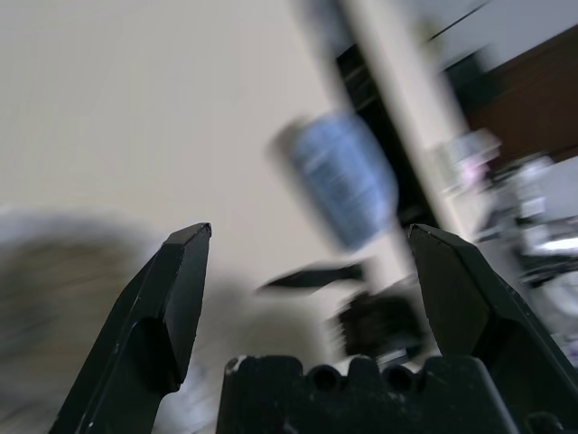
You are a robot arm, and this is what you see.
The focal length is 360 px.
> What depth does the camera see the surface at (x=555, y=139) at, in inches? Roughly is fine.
Its depth is about 91 in.
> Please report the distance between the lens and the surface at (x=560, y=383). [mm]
It's about 65 mm away.
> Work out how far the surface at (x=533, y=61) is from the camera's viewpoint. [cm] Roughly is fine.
Roughly 229 cm.
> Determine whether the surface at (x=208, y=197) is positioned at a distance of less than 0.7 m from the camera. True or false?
true
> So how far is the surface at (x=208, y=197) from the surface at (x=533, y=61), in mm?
Roughly 2756 mm.
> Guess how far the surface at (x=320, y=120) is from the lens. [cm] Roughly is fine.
Depth: 42 cm.
